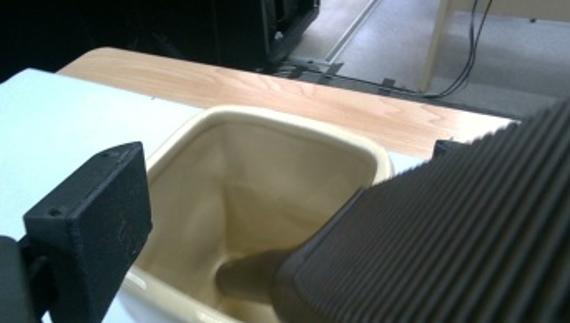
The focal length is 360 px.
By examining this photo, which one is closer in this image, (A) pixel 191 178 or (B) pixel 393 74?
(A) pixel 191 178

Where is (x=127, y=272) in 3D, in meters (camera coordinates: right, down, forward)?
(-0.040, 0.028, 0.088)

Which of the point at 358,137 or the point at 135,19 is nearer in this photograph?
the point at 358,137

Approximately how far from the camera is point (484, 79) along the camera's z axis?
5.030ft

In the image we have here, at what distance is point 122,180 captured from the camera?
0.09 metres

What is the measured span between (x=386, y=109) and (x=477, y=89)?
1333 millimetres

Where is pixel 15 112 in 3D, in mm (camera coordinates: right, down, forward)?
(-275, -50, 350)

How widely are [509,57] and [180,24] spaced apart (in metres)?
1.40

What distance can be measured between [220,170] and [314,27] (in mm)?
1924

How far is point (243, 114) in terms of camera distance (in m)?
0.15

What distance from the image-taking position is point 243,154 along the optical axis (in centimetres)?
16.1

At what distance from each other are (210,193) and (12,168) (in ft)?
0.77

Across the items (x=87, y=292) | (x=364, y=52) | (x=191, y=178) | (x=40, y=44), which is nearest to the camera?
(x=87, y=292)

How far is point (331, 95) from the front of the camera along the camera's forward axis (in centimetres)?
37.7

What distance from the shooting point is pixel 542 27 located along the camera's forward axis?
5.959 feet

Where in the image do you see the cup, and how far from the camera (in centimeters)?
(243,212), 18.4 centimeters

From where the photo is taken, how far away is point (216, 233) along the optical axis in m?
0.18

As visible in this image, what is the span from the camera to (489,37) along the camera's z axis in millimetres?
1782
